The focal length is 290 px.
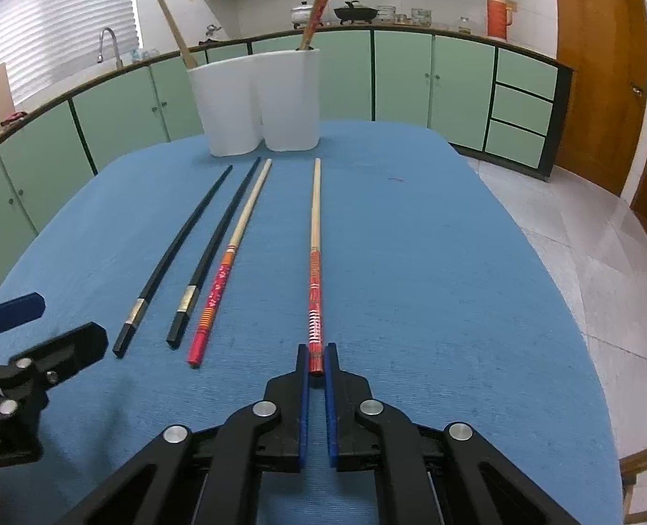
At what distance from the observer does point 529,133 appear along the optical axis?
124.9 cm

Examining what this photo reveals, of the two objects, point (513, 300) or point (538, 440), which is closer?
point (538, 440)

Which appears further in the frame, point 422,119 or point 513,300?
point 422,119

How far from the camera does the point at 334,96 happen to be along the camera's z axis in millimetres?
1733

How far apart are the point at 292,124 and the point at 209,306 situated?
23.7 centimetres

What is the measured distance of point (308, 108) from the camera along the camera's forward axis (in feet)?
0.961

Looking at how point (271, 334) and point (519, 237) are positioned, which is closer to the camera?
point (271, 334)

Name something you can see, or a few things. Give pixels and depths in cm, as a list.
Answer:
- blue cloth [433, 287]: 16.3 cm
- white holder [255, 100]: 28.8 cm

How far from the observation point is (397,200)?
235 mm

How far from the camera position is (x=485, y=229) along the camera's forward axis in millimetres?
204

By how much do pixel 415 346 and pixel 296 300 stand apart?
0.070 metres

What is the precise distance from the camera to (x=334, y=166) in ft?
0.948

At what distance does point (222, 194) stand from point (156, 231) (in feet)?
0.239

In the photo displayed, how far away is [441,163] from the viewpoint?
0.970ft

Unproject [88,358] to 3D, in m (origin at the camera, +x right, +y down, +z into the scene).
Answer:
(-0.109, 0.042, 0.094)

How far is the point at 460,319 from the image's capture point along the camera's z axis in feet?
0.474

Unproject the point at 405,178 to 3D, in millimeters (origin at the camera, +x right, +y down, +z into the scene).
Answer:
(80, -83, 265)

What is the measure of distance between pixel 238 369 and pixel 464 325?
120mm
